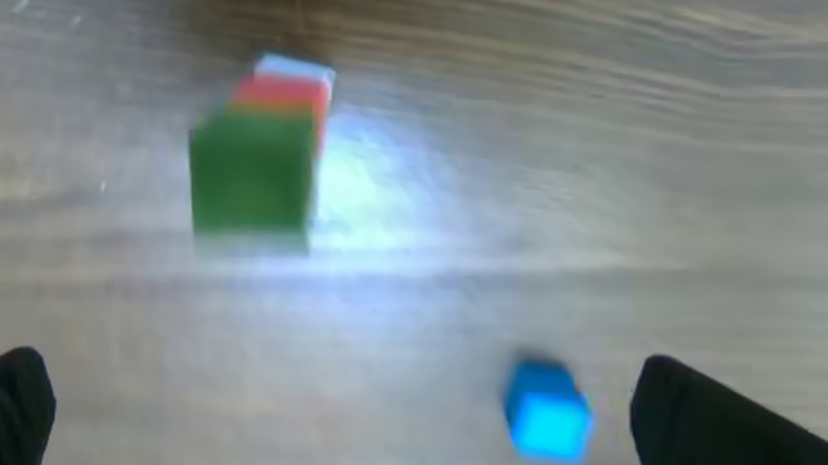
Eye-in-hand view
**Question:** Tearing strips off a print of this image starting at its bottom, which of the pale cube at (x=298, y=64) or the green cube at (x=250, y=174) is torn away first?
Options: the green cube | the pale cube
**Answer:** the green cube

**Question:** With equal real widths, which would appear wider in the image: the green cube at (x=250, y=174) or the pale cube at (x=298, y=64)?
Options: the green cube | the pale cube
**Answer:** the green cube

